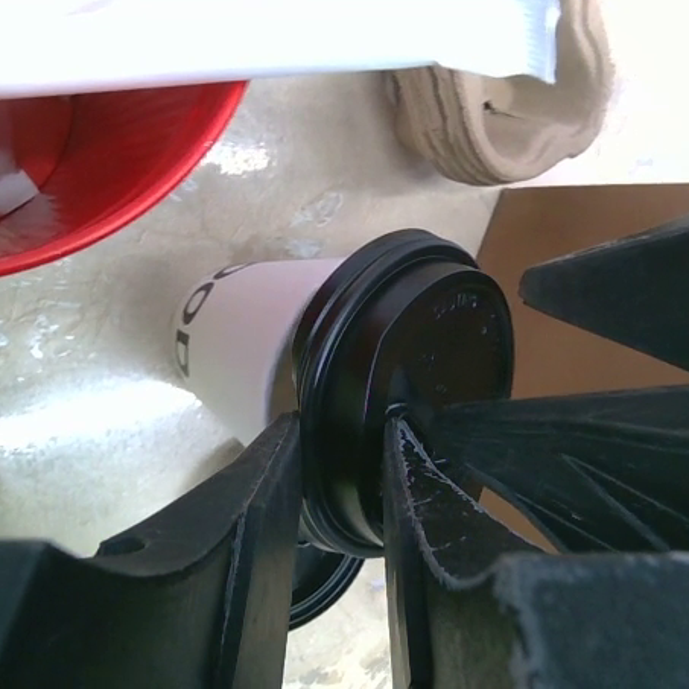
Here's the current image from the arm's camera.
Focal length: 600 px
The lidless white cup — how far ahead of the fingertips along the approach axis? 4.3 cm
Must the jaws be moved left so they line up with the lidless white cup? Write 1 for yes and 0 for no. 1
